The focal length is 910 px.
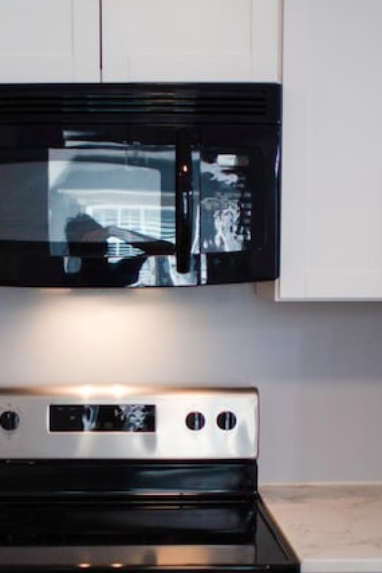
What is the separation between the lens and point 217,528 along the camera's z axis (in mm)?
1966

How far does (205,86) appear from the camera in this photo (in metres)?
1.95

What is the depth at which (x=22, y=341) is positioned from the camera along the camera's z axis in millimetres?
2241

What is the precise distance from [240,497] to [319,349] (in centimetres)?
43

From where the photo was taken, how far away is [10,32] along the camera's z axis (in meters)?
1.96

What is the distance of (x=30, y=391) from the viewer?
7.14ft

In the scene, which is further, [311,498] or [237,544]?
[311,498]

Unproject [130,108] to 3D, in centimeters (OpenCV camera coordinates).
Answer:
(-13, -36, 193)

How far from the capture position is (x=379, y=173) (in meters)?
2.05

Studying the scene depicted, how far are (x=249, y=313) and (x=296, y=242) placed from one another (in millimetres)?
329

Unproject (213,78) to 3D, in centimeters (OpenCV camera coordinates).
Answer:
(4, -43, 200)

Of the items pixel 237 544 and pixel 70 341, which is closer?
pixel 237 544

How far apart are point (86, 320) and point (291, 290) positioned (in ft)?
1.75

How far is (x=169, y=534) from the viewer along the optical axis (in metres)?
1.91

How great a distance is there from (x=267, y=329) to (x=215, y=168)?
0.52 meters

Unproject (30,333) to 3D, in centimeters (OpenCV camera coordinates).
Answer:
(-40, 12, 224)

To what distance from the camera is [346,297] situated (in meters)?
2.04

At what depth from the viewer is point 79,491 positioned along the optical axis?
214 cm

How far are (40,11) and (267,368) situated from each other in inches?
38.8

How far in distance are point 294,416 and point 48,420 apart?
621 millimetres
